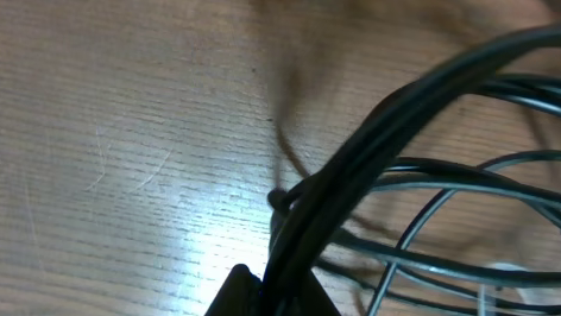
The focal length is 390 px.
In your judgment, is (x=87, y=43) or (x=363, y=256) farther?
(x=363, y=256)

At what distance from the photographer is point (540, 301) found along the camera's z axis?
0.731ft

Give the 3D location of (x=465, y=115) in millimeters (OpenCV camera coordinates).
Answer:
(91, -21, 192)

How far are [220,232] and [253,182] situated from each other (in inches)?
1.30

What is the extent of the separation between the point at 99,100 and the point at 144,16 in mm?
45

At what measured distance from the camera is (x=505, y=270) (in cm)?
22.1

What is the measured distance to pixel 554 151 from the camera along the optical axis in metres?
0.198

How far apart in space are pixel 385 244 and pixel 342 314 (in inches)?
1.90

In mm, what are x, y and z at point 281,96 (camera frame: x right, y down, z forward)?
(0, -29, 184)

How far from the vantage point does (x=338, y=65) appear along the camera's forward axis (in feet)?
0.594

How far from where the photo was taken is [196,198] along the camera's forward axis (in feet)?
0.646

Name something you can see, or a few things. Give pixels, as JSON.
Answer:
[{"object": "black cable", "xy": [363, 137]}]

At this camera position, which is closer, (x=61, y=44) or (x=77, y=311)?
(x=61, y=44)

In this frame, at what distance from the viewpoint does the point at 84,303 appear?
212 millimetres

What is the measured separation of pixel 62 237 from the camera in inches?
7.83

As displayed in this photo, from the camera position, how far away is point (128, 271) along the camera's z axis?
0.680 ft

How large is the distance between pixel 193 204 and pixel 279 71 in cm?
8.0
